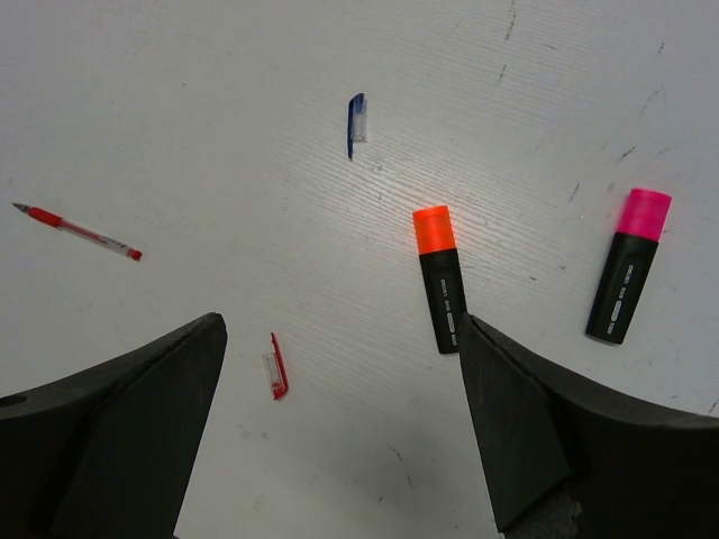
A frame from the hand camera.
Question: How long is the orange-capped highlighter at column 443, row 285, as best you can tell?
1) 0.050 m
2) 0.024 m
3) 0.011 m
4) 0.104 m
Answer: 4)

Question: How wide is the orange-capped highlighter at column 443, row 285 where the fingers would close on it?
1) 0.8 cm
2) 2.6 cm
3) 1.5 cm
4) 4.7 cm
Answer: 2)

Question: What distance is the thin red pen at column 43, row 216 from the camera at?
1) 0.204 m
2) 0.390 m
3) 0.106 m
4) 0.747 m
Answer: 2)

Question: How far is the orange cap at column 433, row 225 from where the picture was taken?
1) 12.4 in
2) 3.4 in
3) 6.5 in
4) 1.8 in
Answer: 1)

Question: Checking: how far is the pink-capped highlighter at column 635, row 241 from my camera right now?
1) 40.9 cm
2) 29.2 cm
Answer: 2)

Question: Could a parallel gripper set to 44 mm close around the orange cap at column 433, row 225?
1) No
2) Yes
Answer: 2)

